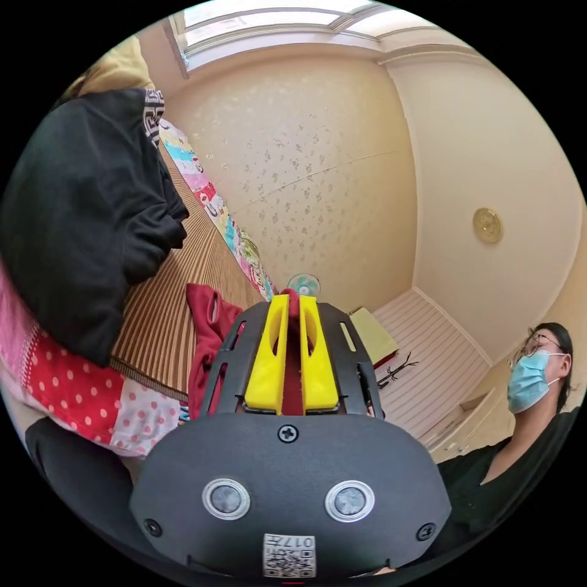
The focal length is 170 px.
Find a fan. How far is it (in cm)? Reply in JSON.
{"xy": [304, 284], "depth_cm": 186.6}
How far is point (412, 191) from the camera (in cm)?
172.4
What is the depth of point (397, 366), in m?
2.22
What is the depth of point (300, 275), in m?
1.87
